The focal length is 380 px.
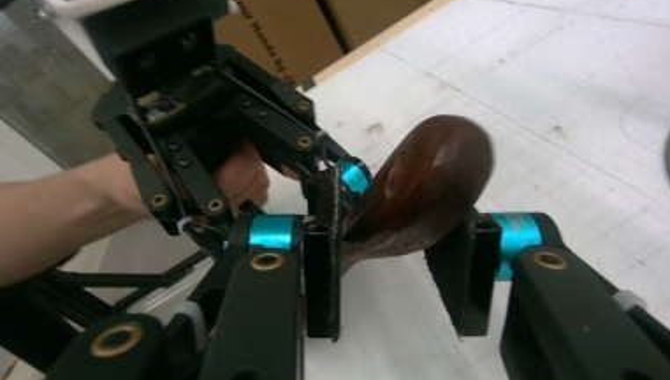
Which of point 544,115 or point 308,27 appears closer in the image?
point 544,115

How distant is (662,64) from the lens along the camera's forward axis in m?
0.24

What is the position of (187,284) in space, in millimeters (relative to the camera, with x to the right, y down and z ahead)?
(-566, 361, 1484)

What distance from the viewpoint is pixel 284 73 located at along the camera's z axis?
6.139ft

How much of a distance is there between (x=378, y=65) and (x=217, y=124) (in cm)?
31.3

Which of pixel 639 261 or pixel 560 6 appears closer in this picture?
pixel 639 261

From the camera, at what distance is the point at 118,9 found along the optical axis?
14.9cm

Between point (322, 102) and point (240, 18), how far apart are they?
1.46 metres

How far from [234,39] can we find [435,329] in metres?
1.79

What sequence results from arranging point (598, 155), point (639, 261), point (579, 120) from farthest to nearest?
point (579, 120), point (598, 155), point (639, 261)

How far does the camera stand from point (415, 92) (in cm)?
36.7

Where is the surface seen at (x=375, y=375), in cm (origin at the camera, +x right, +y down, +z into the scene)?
(2.0, 9.2, 19.0)

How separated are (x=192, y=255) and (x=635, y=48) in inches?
60.43

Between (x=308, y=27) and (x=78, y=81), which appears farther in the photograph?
(x=78, y=81)

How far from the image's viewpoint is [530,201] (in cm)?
21.6

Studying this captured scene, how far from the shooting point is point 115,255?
6.657 feet

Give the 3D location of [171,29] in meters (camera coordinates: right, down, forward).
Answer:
(-0.067, -0.066, 0.157)

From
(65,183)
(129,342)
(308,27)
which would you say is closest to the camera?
(129,342)

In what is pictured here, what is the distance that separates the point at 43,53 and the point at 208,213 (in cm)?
279.3

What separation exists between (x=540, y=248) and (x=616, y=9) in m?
0.34

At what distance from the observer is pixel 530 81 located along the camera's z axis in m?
0.29

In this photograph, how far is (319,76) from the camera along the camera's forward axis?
579 mm

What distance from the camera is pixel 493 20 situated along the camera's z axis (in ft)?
1.29
